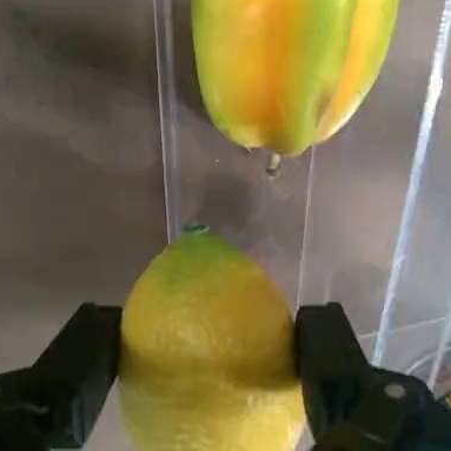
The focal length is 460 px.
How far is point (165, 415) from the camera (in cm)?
11.8
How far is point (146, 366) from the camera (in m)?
0.120
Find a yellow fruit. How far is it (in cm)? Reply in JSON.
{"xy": [206, 340], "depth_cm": 11.8}
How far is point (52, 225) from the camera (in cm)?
20.0
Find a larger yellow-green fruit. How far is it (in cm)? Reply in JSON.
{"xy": [296, 15], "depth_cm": 13.0}
